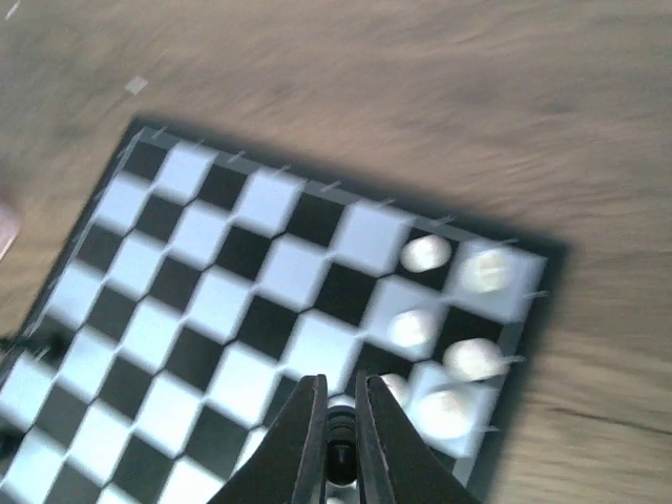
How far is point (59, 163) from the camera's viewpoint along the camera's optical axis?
0.308 metres

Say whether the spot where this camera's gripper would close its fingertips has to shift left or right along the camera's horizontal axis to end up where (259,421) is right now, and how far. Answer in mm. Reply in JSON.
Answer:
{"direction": "left", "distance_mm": 39}

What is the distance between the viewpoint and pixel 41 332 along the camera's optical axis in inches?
9.90

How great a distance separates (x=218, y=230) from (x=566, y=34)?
9.05 inches

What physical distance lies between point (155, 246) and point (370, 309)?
0.446 ft

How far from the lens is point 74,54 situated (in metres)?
0.336

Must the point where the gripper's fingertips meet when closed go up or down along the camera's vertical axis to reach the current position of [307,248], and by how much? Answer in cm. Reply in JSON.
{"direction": "up", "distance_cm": 3.6}

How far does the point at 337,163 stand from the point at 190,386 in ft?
0.497

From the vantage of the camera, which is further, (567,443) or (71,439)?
(71,439)

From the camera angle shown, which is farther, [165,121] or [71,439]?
[165,121]

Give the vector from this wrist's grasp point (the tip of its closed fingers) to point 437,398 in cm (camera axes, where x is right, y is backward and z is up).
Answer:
(4.5, -9.0, -3.2)

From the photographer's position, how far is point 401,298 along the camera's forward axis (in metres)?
0.202

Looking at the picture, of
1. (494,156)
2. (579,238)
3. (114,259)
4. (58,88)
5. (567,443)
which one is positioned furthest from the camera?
(58,88)

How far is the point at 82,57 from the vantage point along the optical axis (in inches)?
13.07

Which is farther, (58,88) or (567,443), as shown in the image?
(58,88)

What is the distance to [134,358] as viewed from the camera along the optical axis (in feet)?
0.755

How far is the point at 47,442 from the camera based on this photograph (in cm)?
23.1

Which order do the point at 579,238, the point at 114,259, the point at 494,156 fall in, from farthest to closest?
the point at 114,259
the point at 494,156
the point at 579,238

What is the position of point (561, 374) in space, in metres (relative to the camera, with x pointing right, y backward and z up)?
(0.107, -0.190, -0.057)

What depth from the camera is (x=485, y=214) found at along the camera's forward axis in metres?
0.218

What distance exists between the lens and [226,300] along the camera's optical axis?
0.225 meters

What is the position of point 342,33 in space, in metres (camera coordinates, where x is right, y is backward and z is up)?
(0.006, -0.273, 0.147)

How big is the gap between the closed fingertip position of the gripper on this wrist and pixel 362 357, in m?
0.106

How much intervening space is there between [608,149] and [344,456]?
212mm

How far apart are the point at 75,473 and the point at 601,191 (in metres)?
0.317

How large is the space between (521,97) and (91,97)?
0.310m

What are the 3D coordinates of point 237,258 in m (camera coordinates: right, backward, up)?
(-0.054, -0.230, -0.004)
